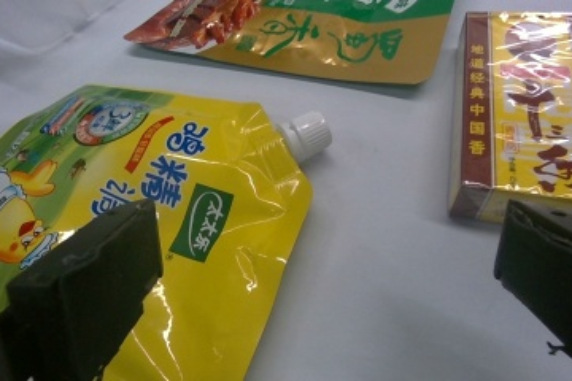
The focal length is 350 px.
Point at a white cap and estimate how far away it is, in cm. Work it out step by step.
Pixel: (305, 130)
Edge pixels: (288, 144), (327, 122)
Apparent span = sqrt((327 - 288)**2 + (144 - 122)**2) = 45 px
Real span ~ 2.2 cm
Depth = focal length * real span / apparent span = 350 * 2.2 / 45 = 17.1 cm
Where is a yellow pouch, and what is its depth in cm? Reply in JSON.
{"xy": [123, 146], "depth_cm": 17.3}
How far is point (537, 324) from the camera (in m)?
0.124
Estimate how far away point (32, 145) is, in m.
0.188
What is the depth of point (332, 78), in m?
0.209
